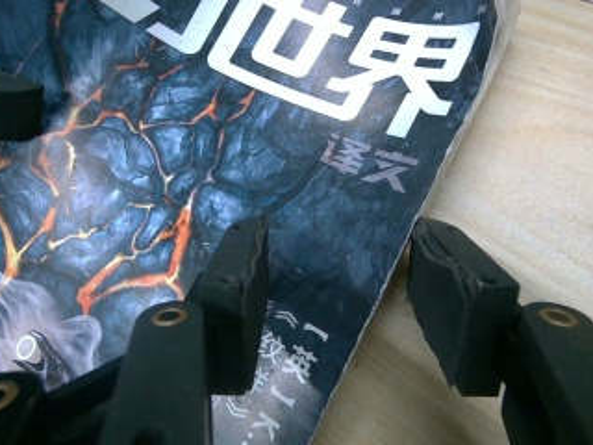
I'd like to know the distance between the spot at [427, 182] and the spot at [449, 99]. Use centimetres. approximately 2.3 cm
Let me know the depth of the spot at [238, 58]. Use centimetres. approximately 12.8 cm
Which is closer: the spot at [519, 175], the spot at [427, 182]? the spot at [427, 182]
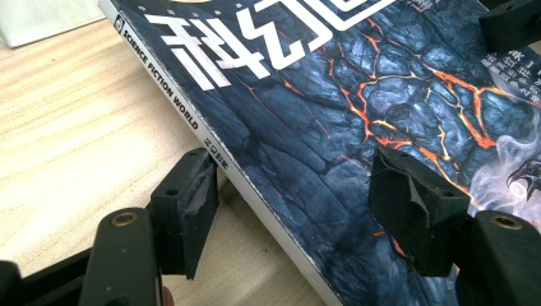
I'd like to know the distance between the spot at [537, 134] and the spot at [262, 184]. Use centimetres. approximately 12.6 cm
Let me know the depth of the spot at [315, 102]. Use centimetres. approximately 10.0 cm
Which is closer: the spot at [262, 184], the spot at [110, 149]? the spot at [262, 184]
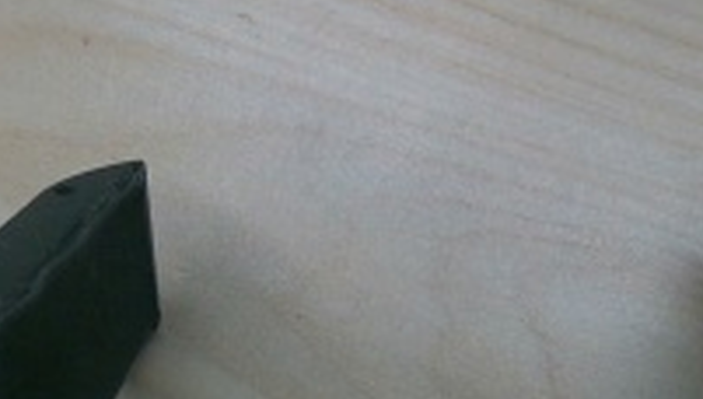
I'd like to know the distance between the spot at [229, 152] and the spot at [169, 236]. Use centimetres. approximately 1.6 cm
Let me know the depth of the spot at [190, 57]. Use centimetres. approximately 12.4 cm
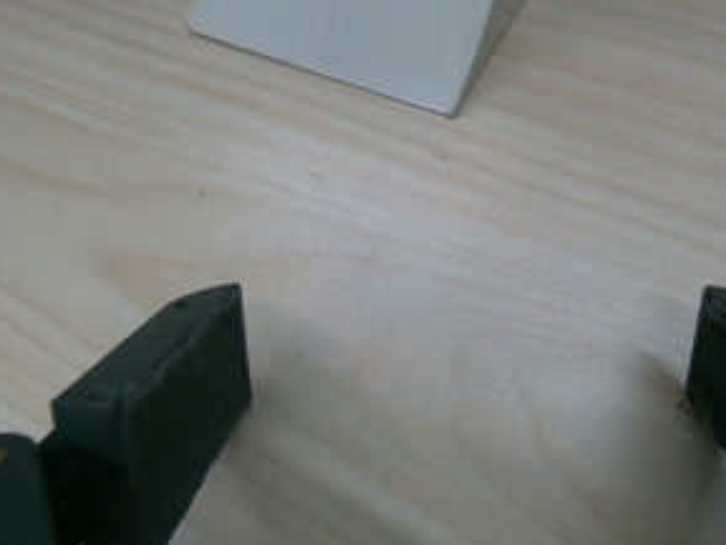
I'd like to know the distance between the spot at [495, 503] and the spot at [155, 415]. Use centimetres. approximately 5.9 cm
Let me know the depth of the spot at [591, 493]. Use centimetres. approximately 9.0 cm
